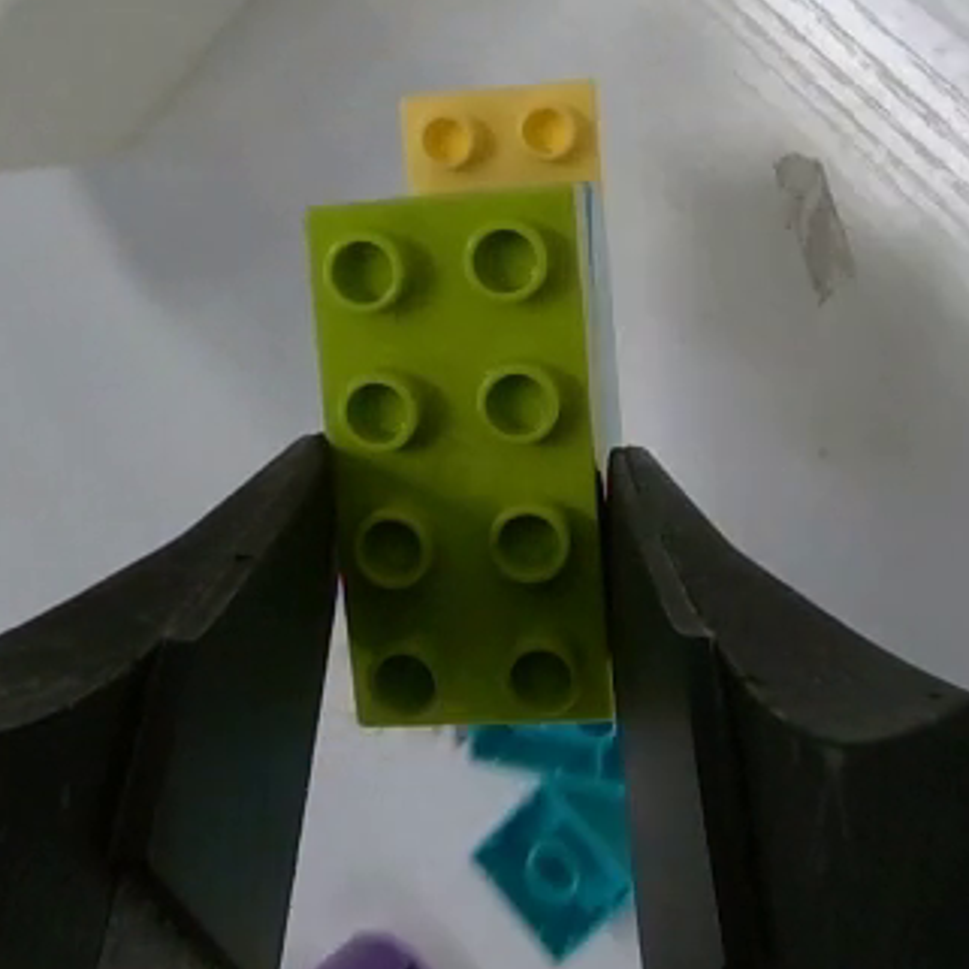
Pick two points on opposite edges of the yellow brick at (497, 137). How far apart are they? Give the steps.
Actual size: about 2.4 cm
Edge pixels: (406, 146), (598, 128)
Size in pixels = sqrt((598 - 406)^2 + (146 - 128)^2) = 193 px
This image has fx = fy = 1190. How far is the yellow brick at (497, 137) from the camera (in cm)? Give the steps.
Depth = focal length * actual size / size in pixels = 1190 * 2.4 / 193 = 14.8 cm
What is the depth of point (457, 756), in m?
0.304
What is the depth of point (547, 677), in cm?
13.6
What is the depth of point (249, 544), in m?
0.106
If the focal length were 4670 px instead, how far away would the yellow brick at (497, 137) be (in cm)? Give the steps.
Depth = focal length * actual size / size in pixels = 4670 * 2.4 / 193 = 58.1 cm
